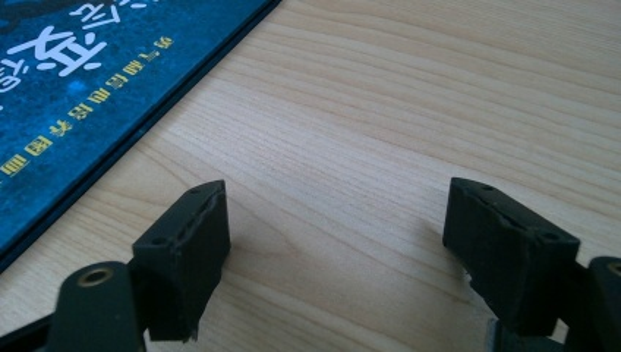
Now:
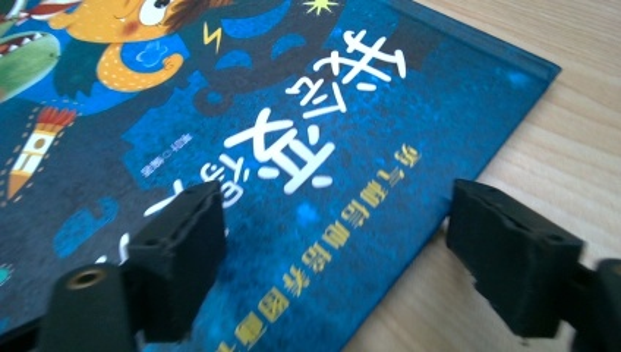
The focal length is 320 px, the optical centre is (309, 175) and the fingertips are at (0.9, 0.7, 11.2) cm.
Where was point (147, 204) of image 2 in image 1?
out of view
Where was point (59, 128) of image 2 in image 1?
out of view
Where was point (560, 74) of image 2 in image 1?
out of view
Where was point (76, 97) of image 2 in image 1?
out of view
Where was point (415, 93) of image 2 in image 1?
[176, 6]
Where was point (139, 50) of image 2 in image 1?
out of view
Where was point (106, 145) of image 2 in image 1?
out of view
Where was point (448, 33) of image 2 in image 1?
out of view
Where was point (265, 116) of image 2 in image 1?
[49, 31]
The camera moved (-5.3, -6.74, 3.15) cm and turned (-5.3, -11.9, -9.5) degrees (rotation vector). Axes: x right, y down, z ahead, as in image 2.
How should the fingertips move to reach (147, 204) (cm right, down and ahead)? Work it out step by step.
Match in image 1: out of view, so can't triangulate
Estimated depth ≈ 10.3 cm
Right of the camera = (x - centre x) × depth / focal length = (147 - 309) × 10.3 / 320 = -5.2 cm
Down from the camera = (y - centre y) × depth / focal length = (204 - 175) × 10.3 / 320 = 0.9 cm
Offset = (right, down, depth) - fingertips = (-5.2, 0.9, 10.3) - (0.9, 0.7, 11.2) = (-6.1, 0.2, -0.9) cm
Between the fingers? no
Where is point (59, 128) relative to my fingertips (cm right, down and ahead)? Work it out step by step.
Match in image 1: out of view, so can't triangulate
Estimated depth ≈ 13.3 cm
Right of the camera ≈ -10.6 cm
Down from the camera ≈ -2.0 cm
Offset = (right, down, depth) - fingertips = (-10.6, -2.0, 13.3) - (0.9, 0.7, 11.2) = (-11.5, -2.7, 2.1) cm
Between the fingers? no
